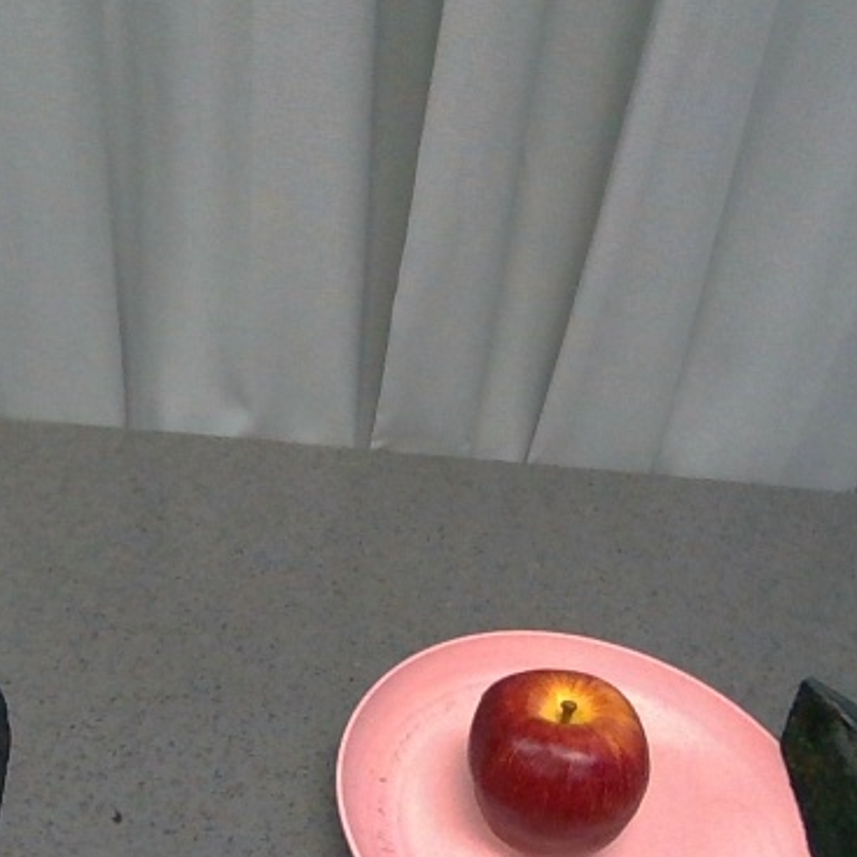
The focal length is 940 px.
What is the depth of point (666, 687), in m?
0.497
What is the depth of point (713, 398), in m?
0.714
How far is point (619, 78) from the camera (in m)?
0.601
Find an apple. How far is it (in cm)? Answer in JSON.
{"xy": [561, 757], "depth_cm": 38.3}
